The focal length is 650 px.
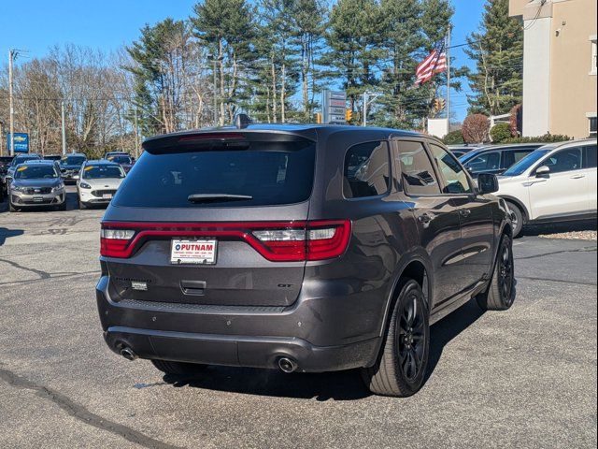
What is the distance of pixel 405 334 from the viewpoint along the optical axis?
430 cm

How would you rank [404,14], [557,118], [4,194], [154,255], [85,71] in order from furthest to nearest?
[85,71] > [404,14] > [4,194] > [557,118] > [154,255]

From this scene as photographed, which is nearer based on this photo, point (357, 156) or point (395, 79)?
point (357, 156)

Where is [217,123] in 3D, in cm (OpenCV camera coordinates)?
(-668, -828, 5322)

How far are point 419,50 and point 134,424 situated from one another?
41.6 meters

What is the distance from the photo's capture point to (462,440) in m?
3.64

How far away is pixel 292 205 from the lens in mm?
3629

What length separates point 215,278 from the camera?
374 centimetres

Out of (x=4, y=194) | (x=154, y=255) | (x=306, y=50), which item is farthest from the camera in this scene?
(x=306, y=50)

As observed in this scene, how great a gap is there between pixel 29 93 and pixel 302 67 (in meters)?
33.8

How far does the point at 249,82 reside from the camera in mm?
57562

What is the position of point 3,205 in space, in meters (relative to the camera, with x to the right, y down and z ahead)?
(-11.45, -0.74, 25.22)

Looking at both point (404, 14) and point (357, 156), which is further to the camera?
point (404, 14)

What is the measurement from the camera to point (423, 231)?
4539 millimetres

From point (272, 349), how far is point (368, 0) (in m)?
46.1

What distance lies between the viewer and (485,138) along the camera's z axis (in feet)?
112

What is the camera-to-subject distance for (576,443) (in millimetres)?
3557

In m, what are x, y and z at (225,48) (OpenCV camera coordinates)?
(-6.40, -15.38, 56.88)

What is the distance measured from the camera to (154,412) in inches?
168

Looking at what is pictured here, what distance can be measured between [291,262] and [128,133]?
7658cm

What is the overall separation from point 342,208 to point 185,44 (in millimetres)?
59300

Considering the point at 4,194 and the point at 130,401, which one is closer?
the point at 130,401

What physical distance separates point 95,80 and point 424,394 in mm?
74163
